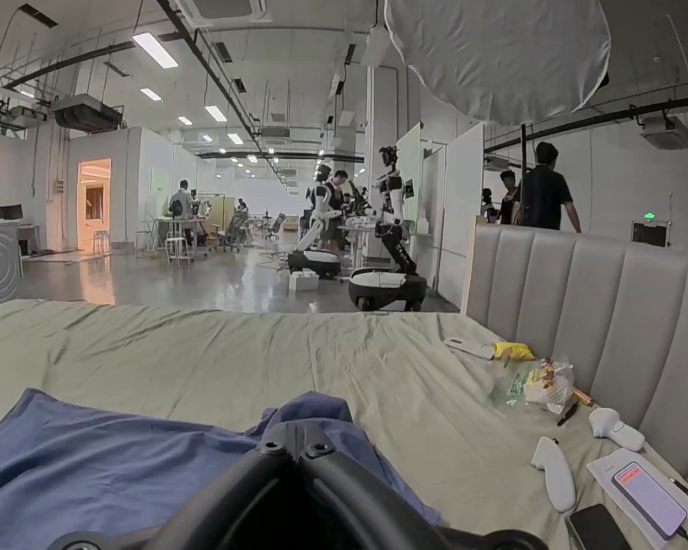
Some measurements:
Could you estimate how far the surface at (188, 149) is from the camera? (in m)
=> 6.85 m
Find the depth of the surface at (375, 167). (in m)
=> 5.87 m
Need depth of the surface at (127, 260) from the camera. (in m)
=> 4.86 m
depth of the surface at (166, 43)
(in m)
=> 3.57 m
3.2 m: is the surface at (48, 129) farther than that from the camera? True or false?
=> True
